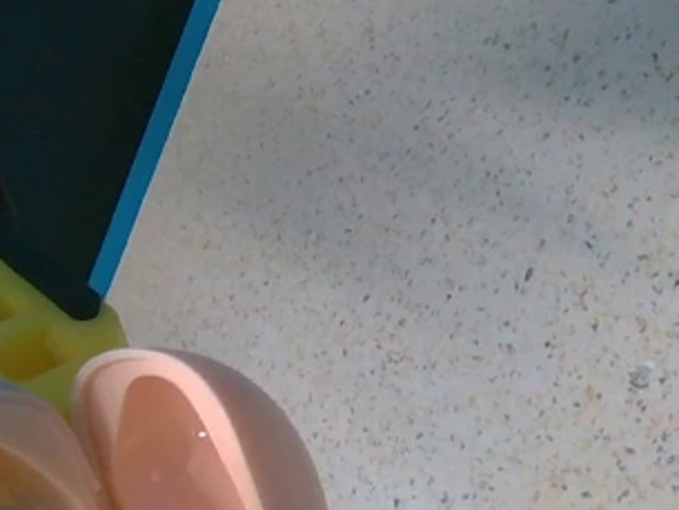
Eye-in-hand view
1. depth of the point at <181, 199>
60.0 cm
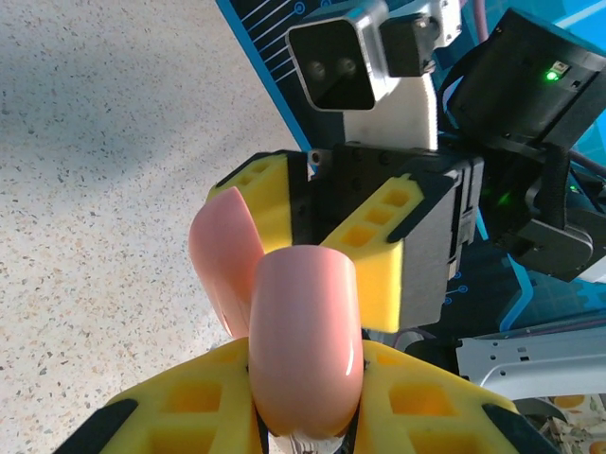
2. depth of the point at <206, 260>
10.2 cm
